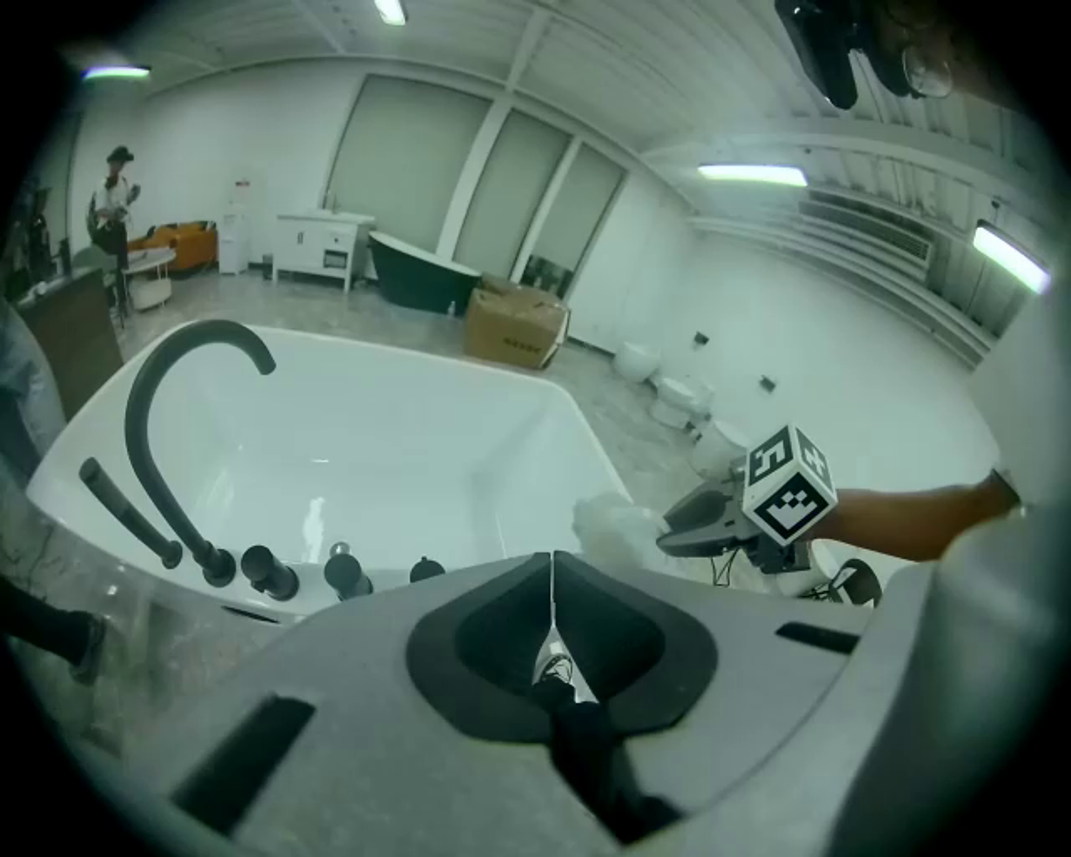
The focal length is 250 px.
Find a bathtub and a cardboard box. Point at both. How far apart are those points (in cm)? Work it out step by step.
Bathtub: at (407, 456), depth ≈ 88.5 cm
Cardboard box: at (519, 325), depth ≈ 206.7 cm
Difference across the image ≈ 102.6 cm
Depth difference = 206.7 − 88.5 = 118.2 cm
Total distance = √(difference across the image² + depth difference²) = √(102.6² + 118.2²) = 156.5 cm
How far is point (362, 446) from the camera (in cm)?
79.8
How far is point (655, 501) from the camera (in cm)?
162.4
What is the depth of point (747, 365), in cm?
244.7
